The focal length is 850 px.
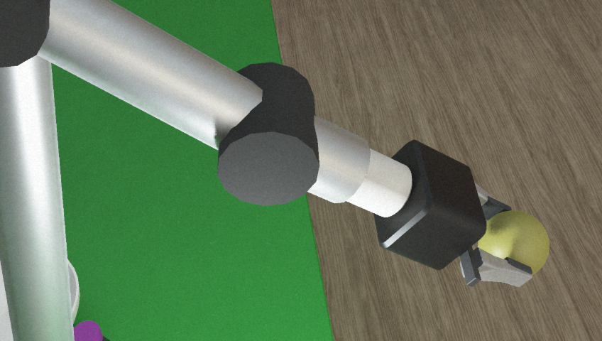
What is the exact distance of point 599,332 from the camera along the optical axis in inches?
79.46

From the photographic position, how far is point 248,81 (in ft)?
1.858

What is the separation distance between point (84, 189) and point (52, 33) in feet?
2.554

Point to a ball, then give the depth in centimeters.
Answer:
[517,239], 67.1 centimeters

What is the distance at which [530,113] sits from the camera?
2.594 m

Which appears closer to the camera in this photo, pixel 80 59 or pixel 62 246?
pixel 80 59

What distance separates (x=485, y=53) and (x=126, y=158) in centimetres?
179.6

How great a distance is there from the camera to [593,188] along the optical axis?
7.710ft

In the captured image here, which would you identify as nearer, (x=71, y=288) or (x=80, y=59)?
(x=80, y=59)

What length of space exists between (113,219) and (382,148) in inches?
56.06

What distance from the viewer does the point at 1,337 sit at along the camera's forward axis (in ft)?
3.513

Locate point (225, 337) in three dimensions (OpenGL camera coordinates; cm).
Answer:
(-9.3, -20.5, -104.8)

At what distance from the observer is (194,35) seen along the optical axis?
1.519 meters

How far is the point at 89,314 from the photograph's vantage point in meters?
1.091

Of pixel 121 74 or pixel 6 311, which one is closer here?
pixel 121 74

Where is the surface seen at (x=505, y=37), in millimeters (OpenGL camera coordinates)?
(688, 449, -2879)

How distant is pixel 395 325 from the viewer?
2079 mm

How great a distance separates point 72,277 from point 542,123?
1.817 m
